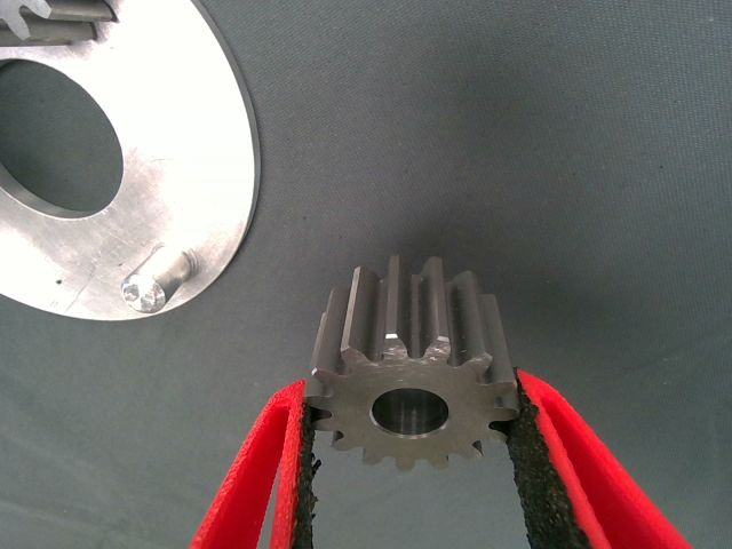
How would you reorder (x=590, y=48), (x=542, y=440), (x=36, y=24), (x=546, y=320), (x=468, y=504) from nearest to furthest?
1. (x=542, y=440)
2. (x=36, y=24)
3. (x=590, y=48)
4. (x=546, y=320)
5. (x=468, y=504)

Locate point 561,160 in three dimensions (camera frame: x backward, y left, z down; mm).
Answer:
(-143, -63, -40)

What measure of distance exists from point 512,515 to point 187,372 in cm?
18.2

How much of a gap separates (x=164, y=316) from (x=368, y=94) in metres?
0.119

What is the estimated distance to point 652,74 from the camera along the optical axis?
0.130 m

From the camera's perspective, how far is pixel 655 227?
15.2 cm

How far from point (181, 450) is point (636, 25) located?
0.821ft

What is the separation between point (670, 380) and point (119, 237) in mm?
227

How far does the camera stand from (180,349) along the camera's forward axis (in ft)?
0.618

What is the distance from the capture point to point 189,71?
0.130 m

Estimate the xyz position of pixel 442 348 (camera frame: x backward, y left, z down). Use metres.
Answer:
(-0.077, -0.013, 0.011)

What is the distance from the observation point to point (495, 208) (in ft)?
0.500

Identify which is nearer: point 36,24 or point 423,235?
point 36,24

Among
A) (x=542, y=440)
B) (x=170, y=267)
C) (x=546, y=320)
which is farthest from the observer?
(x=546, y=320)

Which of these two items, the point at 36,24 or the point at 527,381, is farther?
the point at 36,24

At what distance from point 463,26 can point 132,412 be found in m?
0.212

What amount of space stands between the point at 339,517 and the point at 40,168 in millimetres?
215

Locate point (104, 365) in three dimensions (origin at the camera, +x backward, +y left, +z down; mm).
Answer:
(-196, 118, 37)

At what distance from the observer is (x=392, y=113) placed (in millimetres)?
139

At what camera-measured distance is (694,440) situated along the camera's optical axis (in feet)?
0.655

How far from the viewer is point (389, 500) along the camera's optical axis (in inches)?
9.12

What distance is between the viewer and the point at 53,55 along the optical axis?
130 millimetres
